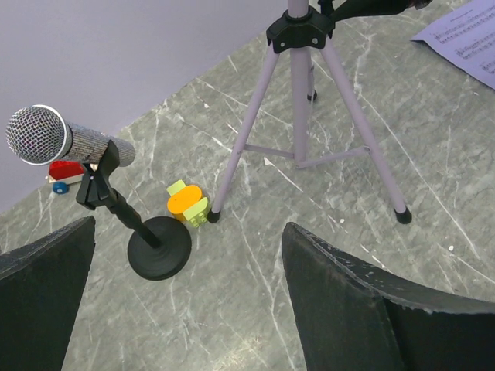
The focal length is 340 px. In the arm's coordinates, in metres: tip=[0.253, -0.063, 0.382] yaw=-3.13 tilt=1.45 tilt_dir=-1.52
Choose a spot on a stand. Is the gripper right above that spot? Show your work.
Stand: at (159, 241)
Going straight down, the gripper lands at: (266, 340)
Offset right in the image: about -0.156 m
Offset up in the image: about 0.150 m
Image right, in the arm's axes = (cos(yaw), sin(yaw)) = (cos(-3.13), sin(-3.13)) = (-1.000, -0.012)
Image up, in the arm's axes = (-sin(yaw), cos(yaw)) = (0.012, -1.000)
Move = offset right * image right + offset up * image up = -0.156 * (-1.000, -0.012) + 0.150 * (0.012, -1.000) = (0.158, -0.148) m
New position = tip + move = (0.253, -0.063) + (0.158, -0.148) = (0.411, -0.211) m
Length of the move = sqrt(0.158^2 + (-0.148)^2) = 0.216 m
Lined up (within 0.02 m)? 0.216 >= 0.02, so no
